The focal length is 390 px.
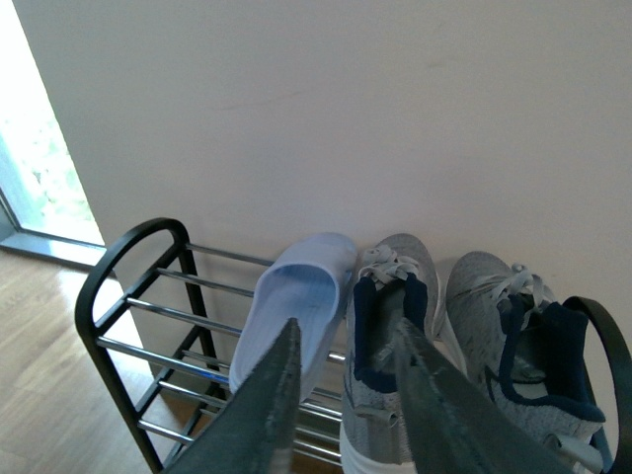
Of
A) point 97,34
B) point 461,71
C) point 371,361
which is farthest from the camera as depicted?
point 97,34

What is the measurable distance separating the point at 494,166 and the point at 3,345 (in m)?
1.43

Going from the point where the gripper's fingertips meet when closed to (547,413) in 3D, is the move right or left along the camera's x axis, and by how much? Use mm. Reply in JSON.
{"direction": "right", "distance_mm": 122}

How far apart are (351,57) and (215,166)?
0.21m

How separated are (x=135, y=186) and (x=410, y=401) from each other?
0.55 m

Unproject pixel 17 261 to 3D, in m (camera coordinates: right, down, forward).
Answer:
(-1.160, 0.076, 1.511)

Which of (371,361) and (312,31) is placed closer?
(371,361)

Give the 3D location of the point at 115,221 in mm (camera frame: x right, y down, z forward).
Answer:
(-310, -31, 602)

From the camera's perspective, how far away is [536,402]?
227 mm

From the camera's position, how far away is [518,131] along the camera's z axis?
1.197 feet

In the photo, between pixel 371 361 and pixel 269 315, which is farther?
pixel 269 315

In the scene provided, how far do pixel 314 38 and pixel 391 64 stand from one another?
0.256 feet

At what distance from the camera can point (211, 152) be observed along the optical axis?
0.48 m

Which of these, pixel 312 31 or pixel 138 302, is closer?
pixel 312 31

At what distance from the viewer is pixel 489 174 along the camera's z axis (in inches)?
15.49

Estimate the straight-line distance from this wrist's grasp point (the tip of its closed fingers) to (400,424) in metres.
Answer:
0.16

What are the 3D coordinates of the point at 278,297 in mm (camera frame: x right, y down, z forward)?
(-41, 61, 430)

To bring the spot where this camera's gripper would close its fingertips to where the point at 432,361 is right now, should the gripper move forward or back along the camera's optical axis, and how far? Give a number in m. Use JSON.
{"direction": "back", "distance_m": 0.020}

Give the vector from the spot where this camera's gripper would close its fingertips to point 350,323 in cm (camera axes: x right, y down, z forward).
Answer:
(2.0, 4.4, 22.0)

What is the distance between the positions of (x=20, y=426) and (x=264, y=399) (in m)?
1.21

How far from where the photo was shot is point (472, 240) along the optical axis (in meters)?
0.44

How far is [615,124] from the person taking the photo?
0.34 m

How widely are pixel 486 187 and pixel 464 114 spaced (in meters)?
0.08

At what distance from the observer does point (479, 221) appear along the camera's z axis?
42.3 centimetres

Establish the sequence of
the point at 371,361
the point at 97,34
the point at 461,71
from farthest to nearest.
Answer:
the point at 97,34 → the point at 461,71 → the point at 371,361

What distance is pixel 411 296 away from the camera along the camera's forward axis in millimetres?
301

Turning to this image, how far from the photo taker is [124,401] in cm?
49.4
